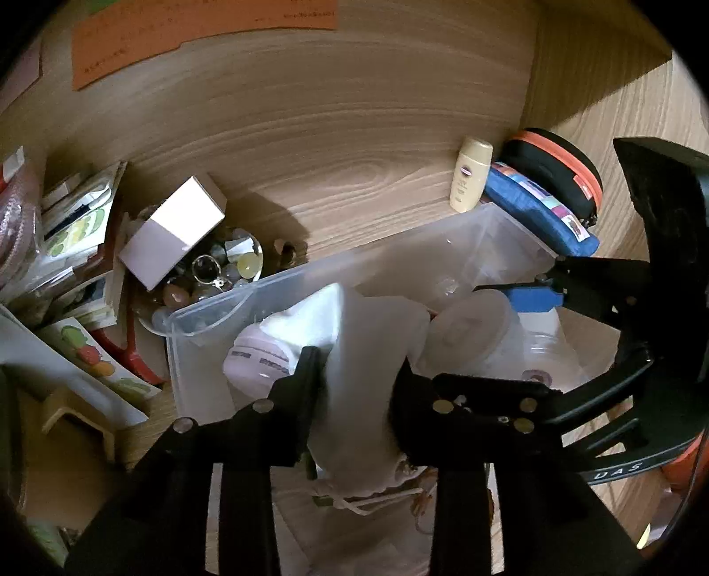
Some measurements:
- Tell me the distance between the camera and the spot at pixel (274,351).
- ~4.9 inches.
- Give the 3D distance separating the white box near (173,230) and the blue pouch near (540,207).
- ~13.6 inches.
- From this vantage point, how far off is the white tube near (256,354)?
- ~4.9 inches.
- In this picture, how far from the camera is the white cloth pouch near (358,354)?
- ~3.9 inches.
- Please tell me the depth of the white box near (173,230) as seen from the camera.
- ~5.2 inches.
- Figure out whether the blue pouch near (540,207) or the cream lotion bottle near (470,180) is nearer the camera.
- The blue pouch.
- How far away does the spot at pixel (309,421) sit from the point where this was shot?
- ~3.3 inches.
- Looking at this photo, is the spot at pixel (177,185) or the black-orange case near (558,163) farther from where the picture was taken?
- The black-orange case near (558,163).
